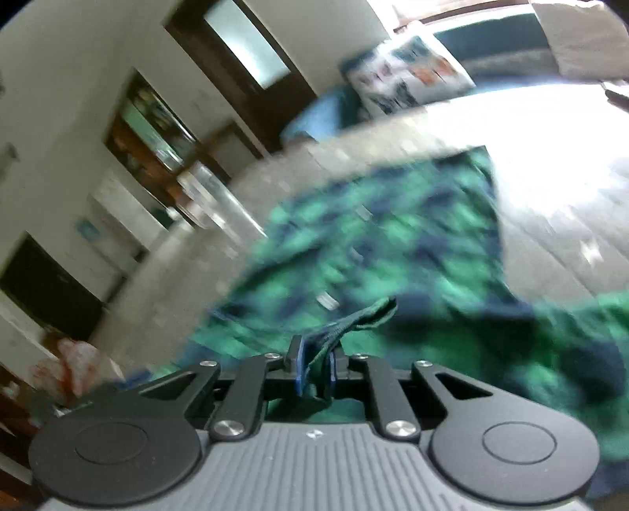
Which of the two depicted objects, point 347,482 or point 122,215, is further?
point 122,215

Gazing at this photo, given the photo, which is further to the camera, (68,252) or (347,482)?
(68,252)

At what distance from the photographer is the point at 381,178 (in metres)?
0.395

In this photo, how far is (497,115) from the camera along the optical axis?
336 millimetres

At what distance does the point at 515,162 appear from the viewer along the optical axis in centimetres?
25.9

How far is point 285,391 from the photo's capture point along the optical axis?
0.312 feet

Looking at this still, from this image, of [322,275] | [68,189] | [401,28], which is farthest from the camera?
[68,189]

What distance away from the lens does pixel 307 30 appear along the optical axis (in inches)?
61.15

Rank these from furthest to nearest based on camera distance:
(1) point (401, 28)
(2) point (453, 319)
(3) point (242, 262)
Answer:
(1) point (401, 28)
(3) point (242, 262)
(2) point (453, 319)

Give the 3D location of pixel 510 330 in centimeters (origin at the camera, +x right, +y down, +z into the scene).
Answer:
(12.6, 3.7, 15.6)

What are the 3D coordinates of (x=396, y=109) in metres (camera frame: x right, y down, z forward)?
(0.426, -0.854, 1.316)

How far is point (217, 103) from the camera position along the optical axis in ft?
8.015

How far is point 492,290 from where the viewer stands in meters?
0.189

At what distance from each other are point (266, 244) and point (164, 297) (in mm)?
307

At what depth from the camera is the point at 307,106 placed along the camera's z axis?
2343 mm

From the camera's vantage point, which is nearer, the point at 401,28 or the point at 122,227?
the point at 401,28

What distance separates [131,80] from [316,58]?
245.4cm

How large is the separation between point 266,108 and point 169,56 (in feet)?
3.988

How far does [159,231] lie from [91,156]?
6.300 feet

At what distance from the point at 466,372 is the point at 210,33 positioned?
3.226m

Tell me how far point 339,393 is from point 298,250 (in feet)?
0.988

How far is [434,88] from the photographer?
118.1cm

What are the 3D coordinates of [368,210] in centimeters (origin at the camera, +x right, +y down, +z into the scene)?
(6.8, -8.0, 36.1)
